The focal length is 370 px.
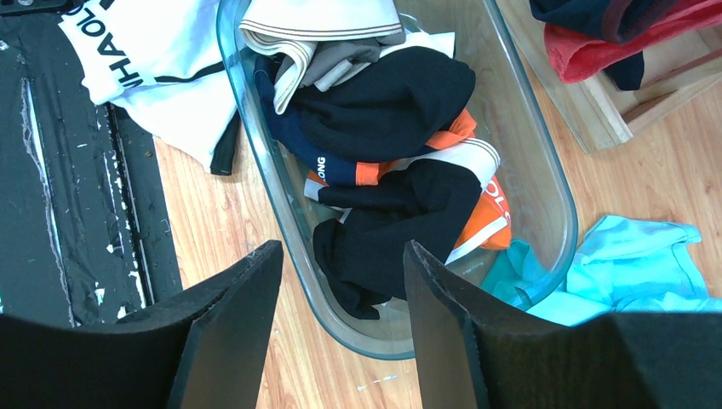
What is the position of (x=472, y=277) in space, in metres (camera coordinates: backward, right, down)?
(-0.392, 0.123, 0.080)

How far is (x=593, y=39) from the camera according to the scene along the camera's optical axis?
0.949 feet

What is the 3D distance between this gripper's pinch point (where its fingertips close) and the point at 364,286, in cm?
16.4

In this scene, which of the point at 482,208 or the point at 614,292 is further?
the point at 614,292

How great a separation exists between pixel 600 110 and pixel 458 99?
0.21 meters

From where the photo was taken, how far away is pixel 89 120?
0.36 metres

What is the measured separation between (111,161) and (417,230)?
30.5 centimetres

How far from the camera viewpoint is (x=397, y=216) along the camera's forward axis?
1.010 ft

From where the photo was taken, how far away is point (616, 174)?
429 millimetres

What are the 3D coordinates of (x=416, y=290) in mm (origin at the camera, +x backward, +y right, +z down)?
(-118, 19, 29)

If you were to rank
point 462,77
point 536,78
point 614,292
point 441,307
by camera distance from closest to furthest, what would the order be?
1. point 441,307
2. point 462,77
3. point 614,292
4. point 536,78

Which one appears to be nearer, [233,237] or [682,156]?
[233,237]

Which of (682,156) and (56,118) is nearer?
(56,118)

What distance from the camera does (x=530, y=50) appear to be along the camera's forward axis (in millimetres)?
414

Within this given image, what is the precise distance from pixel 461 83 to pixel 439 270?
0.21 metres

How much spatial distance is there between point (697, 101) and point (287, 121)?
0.51 meters

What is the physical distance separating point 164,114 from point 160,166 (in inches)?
2.02

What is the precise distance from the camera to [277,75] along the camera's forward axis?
331 millimetres

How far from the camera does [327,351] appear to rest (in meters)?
0.37

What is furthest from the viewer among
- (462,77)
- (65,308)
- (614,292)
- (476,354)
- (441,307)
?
(614,292)

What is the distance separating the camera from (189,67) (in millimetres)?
349

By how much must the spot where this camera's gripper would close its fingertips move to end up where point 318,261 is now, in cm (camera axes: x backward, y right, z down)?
(-15.9, -2.7, 3.0)

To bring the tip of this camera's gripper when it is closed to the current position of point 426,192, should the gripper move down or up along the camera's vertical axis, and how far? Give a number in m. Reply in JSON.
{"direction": "up", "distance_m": 0.027}

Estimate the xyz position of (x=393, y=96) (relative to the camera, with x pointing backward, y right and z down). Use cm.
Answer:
(-28.5, 2.8, -8.2)

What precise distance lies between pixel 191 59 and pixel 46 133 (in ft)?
0.52

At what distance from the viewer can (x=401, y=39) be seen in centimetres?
31.0

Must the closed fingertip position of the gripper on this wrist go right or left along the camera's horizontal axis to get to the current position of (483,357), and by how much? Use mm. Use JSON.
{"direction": "right", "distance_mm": 26}
